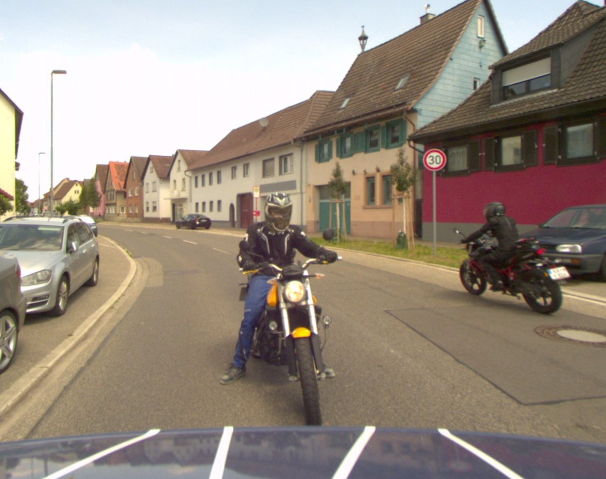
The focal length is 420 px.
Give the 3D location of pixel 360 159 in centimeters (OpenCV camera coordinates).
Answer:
(277, -423, 2275)

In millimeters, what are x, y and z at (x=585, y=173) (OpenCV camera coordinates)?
(8172, -2030, 14176)

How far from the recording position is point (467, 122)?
16.8 meters

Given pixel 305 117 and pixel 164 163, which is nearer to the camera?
pixel 305 117

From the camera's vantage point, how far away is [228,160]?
34.8 m

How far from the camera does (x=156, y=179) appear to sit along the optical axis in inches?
2151

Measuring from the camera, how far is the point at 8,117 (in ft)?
62.5

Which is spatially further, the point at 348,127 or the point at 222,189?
the point at 222,189

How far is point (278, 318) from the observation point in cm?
320

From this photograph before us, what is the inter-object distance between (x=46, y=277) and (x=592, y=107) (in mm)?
14691

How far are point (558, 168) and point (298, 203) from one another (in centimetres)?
1539

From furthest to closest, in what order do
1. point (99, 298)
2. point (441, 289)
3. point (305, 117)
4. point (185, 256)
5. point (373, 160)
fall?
1. point (305, 117)
2. point (373, 160)
3. point (185, 256)
4. point (441, 289)
5. point (99, 298)

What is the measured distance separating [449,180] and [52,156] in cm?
1734

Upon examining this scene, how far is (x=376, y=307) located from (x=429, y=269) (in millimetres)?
4634

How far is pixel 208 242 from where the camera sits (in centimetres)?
2195

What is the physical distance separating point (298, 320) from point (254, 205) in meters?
30.3

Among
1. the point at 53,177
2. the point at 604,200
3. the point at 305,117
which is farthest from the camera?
the point at 305,117

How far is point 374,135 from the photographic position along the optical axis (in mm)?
22443

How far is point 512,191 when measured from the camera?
1608 cm

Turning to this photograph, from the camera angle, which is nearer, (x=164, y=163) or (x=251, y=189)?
(x=251, y=189)

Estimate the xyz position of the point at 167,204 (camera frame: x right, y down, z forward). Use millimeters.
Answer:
(-18600, -4668, 53856)

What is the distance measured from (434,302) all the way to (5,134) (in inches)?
861

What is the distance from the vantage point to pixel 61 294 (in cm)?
587
